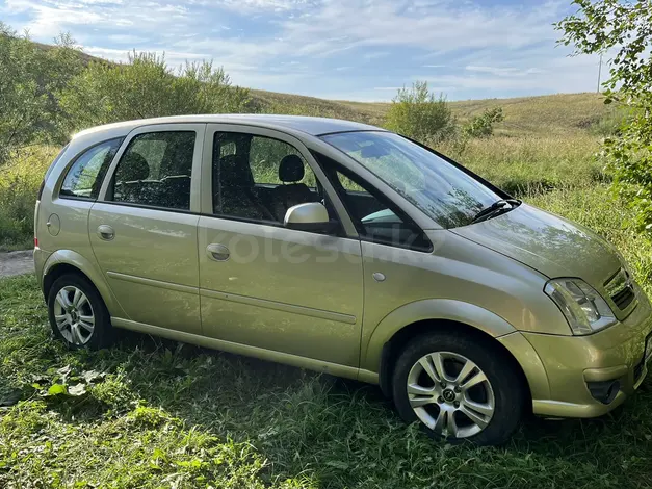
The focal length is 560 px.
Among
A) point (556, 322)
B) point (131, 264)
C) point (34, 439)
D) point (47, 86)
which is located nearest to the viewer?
point (556, 322)

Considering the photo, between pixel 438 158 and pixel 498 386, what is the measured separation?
6.25 ft

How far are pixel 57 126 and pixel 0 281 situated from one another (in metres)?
9.73

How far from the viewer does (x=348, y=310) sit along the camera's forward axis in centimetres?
320

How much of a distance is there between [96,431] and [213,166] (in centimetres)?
180

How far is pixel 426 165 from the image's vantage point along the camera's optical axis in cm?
389

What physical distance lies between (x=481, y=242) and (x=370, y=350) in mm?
868

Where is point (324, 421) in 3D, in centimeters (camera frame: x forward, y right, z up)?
(331, -1, -105)

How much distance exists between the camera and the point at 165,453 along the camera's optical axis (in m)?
3.07

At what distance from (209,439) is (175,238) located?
4.34ft

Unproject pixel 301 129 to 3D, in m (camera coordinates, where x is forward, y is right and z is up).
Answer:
(3.64, -0.16, 0.75)

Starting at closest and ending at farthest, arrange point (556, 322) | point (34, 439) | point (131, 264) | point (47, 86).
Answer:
1. point (556, 322)
2. point (34, 439)
3. point (131, 264)
4. point (47, 86)

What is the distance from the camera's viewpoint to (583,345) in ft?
8.96

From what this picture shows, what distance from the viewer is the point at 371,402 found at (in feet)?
11.8

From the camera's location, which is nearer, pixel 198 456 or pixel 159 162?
pixel 198 456

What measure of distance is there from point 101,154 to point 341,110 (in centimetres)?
6316

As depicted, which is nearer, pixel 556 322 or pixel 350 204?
pixel 556 322

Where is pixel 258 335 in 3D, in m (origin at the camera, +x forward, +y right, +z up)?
(3.57, -0.43, -0.58)

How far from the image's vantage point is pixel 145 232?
387 centimetres

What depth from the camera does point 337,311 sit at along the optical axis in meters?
3.24

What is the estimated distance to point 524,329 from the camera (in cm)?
278

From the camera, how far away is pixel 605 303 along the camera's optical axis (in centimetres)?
293
